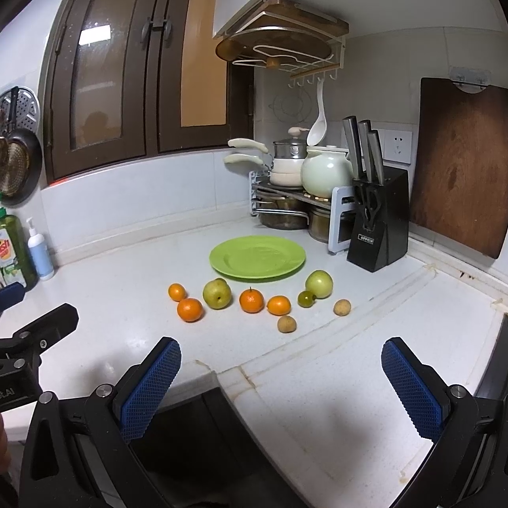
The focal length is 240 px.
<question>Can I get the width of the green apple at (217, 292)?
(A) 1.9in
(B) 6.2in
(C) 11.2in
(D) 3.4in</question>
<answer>(A) 1.9in</answer>
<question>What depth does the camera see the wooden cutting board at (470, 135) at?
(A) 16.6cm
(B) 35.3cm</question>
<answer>(B) 35.3cm</answer>
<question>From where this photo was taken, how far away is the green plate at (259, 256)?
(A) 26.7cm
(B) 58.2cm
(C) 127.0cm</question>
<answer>(B) 58.2cm</answer>
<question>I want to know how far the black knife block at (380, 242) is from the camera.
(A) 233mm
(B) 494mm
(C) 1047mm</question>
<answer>(B) 494mm</answer>
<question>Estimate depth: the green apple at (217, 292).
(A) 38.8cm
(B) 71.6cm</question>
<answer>(A) 38.8cm</answer>
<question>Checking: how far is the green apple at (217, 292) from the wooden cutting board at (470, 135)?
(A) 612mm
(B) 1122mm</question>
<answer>(A) 612mm</answer>
